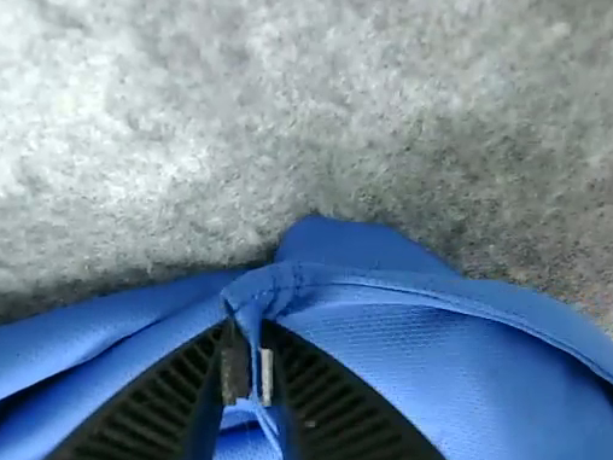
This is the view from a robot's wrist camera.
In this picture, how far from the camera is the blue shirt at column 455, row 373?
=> 0.155m
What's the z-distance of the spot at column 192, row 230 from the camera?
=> 0.149m
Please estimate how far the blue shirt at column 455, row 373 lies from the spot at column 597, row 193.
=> 0.071m
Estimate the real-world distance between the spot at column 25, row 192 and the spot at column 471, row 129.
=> 0.115m
